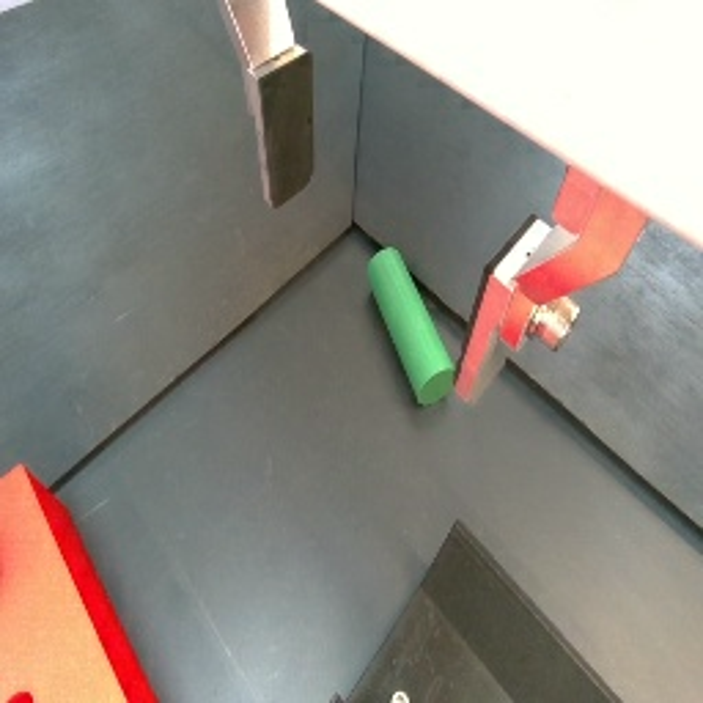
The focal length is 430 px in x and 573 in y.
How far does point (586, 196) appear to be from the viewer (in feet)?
0.304

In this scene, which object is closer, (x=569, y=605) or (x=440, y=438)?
(x=569, y=605)

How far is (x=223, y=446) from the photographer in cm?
31.3

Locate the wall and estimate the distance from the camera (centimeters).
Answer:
[440,199], 36.5 centimeters

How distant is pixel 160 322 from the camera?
1.059 ft

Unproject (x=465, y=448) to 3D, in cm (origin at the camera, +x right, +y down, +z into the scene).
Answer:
(8.9, 5.2, 31.3)

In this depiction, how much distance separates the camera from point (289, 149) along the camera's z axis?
0.165 meters

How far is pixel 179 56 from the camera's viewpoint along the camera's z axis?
32.0cm

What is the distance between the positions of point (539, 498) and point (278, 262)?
245mm

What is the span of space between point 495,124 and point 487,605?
0.268 m

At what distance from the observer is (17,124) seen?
27.3cm

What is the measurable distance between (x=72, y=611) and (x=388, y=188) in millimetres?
326

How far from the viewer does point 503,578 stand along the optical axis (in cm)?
23.6

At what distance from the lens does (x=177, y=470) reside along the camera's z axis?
0.999ft

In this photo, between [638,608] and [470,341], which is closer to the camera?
[470,341]

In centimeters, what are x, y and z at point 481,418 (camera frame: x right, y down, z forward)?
(10.4, 3.6, 32.4)

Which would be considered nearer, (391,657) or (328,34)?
(391,657)

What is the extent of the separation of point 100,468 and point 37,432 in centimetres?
4.3
